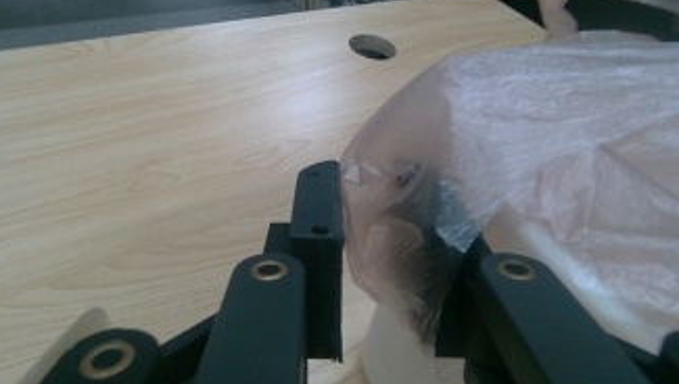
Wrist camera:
distance camera to the spot at pixel <245, 303> (centimeters):
6
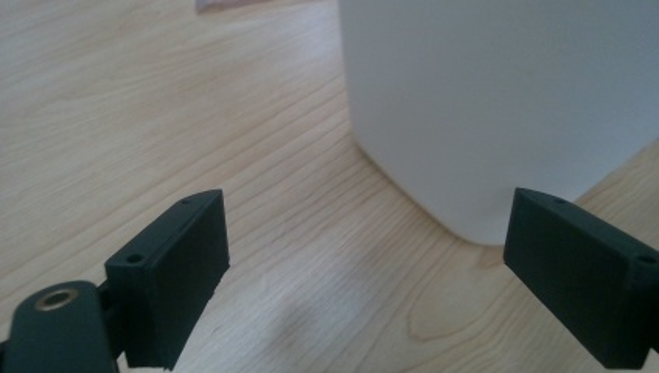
distance camera to the spot at pixel <72, 20> (centimeters):
26
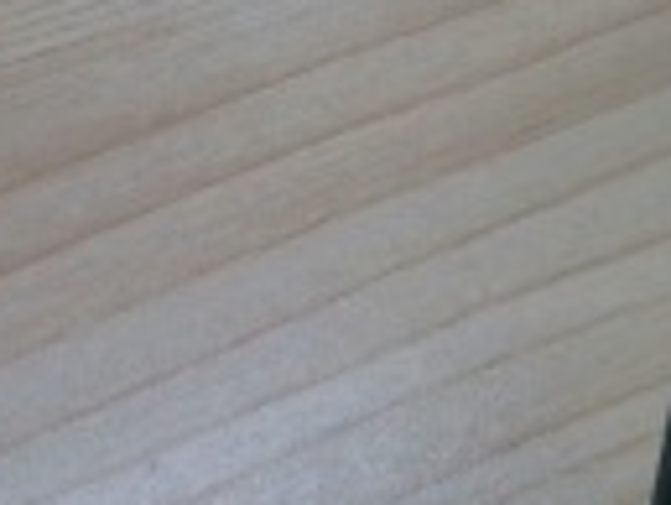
distance camera to the spot at pixel <491, 7> (centimeters):
16
